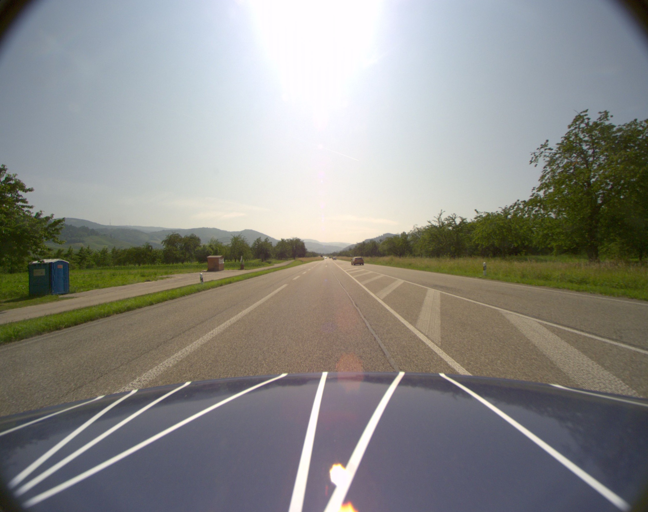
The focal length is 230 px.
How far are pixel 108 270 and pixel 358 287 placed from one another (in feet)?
166

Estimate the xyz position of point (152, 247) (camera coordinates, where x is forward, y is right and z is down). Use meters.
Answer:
(69.36, -52.53, -3.39)

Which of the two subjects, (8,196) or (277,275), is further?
(277,275)

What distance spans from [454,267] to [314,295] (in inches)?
641

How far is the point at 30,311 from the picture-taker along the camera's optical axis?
34.1 ft

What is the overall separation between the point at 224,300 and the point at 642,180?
24.7 m

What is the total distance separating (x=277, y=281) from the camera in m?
16.0

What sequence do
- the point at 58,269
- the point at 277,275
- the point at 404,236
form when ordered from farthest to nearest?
the point at 404,236 → the point at 277,275 → the point at 58,269

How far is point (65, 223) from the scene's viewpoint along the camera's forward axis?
11.5m

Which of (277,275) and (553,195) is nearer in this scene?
(553,195)

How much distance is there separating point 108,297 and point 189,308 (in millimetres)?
10030

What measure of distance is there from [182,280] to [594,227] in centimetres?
3415

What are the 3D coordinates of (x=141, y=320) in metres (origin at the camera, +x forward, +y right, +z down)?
(6.65, -5.36, 1.81)

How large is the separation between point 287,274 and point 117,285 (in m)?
14.1

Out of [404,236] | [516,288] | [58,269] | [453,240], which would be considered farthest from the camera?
[404,236]

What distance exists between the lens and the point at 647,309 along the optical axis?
629cm

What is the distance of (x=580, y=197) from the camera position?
14.3m

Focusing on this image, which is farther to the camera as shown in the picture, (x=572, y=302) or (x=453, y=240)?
(x=453, y=240)

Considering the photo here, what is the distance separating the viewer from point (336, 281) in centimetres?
1491

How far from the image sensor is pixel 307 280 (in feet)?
53.0

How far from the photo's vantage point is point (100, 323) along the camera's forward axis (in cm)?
646

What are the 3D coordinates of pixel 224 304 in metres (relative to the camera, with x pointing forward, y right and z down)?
(8.54, -3.80, 1.72)

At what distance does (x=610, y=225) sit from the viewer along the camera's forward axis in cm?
1466
